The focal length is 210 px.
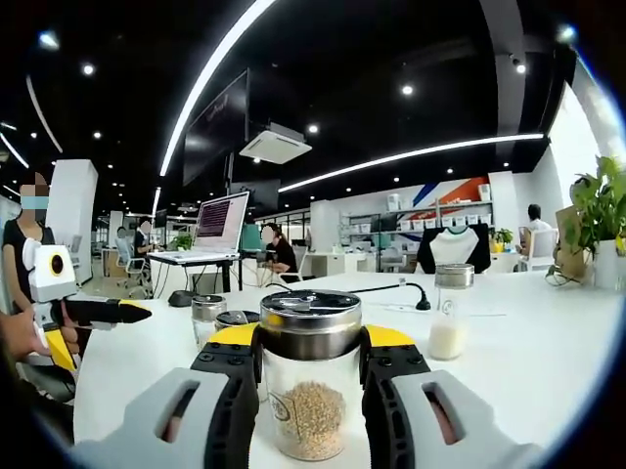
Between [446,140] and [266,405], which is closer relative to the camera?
[266,405]

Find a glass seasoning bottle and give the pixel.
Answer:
[311, 410]

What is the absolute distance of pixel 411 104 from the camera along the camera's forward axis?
7.915ft

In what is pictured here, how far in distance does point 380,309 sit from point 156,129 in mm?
4249

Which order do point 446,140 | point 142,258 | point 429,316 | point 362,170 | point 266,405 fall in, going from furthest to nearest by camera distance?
point 362,170 → point 446,140 → point 142,258 → point 429,316 → point 266,405

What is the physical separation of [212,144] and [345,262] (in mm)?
2999

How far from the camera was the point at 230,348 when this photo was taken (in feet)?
0.238

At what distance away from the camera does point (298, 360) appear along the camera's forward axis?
0.268 feet

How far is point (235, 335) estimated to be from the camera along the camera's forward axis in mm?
83

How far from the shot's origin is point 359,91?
235.7 centimetres

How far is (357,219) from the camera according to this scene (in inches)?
231.09

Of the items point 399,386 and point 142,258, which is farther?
point 142,258

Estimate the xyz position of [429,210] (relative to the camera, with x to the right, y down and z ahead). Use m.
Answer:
(2.921, -0.584, 4.457)

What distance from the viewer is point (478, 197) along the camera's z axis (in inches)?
141.92

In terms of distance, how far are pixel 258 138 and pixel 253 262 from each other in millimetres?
1840

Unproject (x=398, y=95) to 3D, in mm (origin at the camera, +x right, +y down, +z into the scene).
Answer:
(1265, -2011, 2288)

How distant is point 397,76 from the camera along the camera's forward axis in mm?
1924

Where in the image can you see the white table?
(528, 352)

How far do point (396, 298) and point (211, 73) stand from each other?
2.264m
